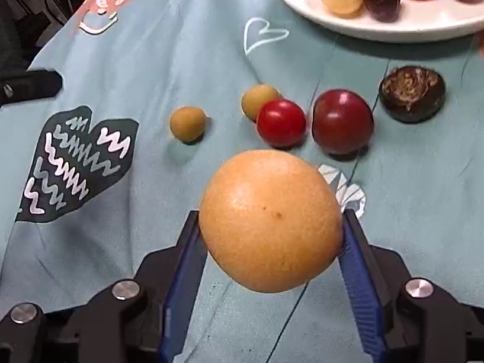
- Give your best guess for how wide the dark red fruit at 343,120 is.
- 3.7 cm
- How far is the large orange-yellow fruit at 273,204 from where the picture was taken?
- 9.8 cm
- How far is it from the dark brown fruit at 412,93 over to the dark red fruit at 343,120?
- 4.8 cm
